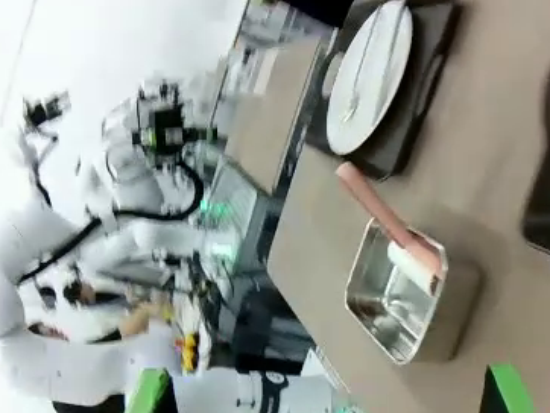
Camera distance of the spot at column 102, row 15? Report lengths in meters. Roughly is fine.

Roughly 4.0 metres.

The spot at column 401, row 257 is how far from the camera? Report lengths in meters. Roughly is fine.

Roughly 0.6 metres.

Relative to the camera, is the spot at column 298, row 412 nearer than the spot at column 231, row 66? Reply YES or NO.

YES.

